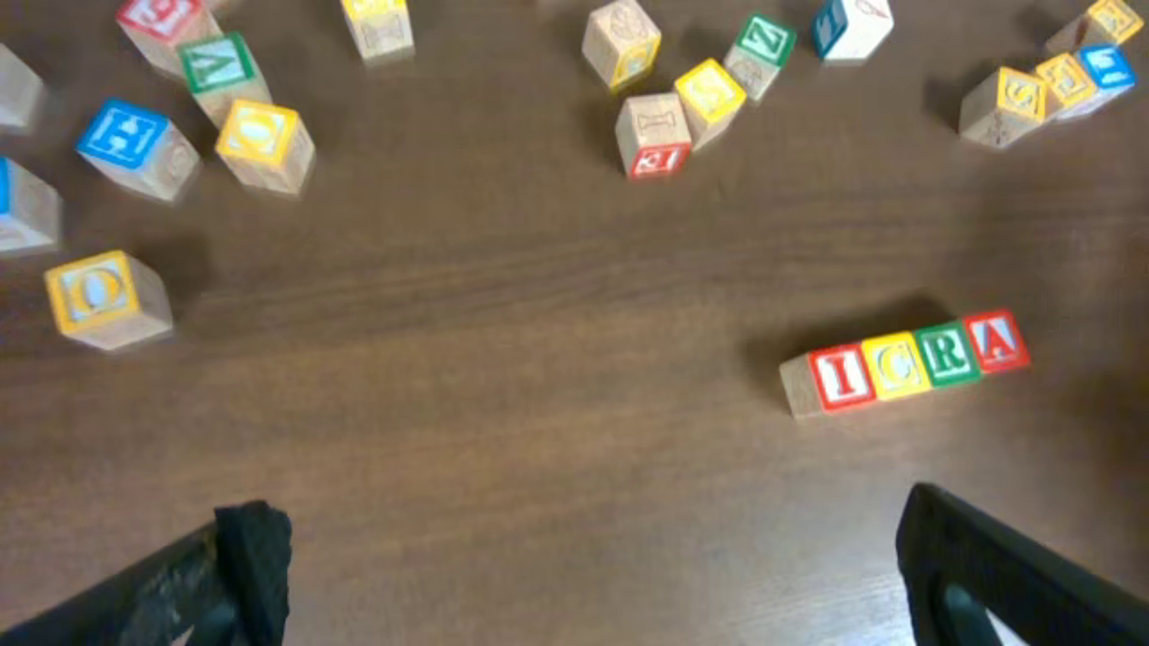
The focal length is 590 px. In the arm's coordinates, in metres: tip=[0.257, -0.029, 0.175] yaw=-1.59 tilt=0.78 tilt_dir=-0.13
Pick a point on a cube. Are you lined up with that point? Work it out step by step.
Cube: at (264, 146)
Where the gripper would land if lowered straight down: (526, 522)
Gap right in the image ≈ -0.130 m
Gap up in the image ≈ 0.167 m
Image right, in the arm's axes = (cos(yaw), sin(yaw)) = (cos(-1.59), sin(-1.59)) = (-0.019, -1.000)
Image up, in the arm's axes = (-sin(yaw), cos(yaw)) = (1.000, -0.019)
Move = gap right · image right + gap up · image up = -0.130 · (-0.019, -1.000) + 0.167 · (1.000, -0.019) = (0.169, 0.127) m
Goal = tip + move = (0.257, -0.029) + (0.169, 0.127) = (0.426, 0.098) m
Length of the move = √(0.169² + 0.127²) = 0.211 m
Lined up (within 0.02 m)? 0.211 ≥ 0.02, so no
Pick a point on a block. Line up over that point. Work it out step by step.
Block: at (105, 289)
Where the gripper would land if lowered straight down: (526, 522)
Gap right in the image ≈ -0.183 m
Gap up in the image ≈ 0.092 m
Image right, in the arm's axes = (cos(yaw), sin(yaw)) = (cos(-1.59), sin(-1.59)) = (-0.019, -1.000)
Image up, in the arm's axes = (-sin(yaw), cos(yaw)) = (1.000, -0.019)
Move = gap right · image right + gap up · image up = -0.183 · (-0.019, -1.000) + 0.092 · (1.000, -0.019) = (0.095, 0.181) m
Goal = tip + move = (0.257, -0.029) + (0.095, 0.181) = (0.352, 0.152) m
Length of the move = √(0.095² + 0.181²) = 0.204 m
Lined up already (within 0.02 m)? 0.204 ≥ 0.02, so no
